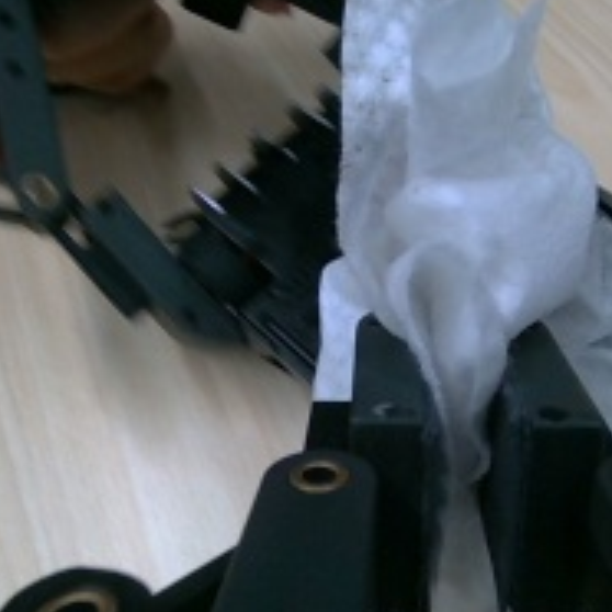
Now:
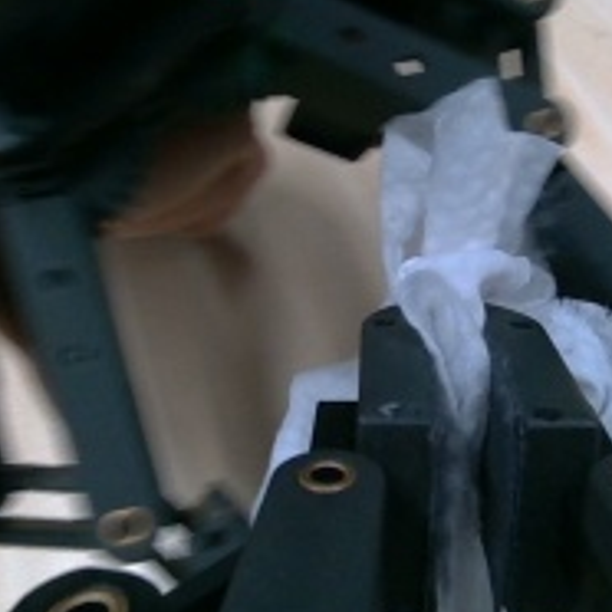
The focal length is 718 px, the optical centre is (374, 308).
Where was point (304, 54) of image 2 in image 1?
out of view
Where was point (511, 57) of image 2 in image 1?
out of view
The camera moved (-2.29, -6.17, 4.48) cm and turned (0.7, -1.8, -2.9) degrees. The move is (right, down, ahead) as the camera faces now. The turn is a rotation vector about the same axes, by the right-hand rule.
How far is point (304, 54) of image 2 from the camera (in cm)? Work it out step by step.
In image 1: out of view, so can't triangulate
Depth by eye ≈ 10.2 cm
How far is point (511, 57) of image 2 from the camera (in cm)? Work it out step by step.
In image 1: out of view, so can't triangulate
Depth by eye ≈ 11.8 cm
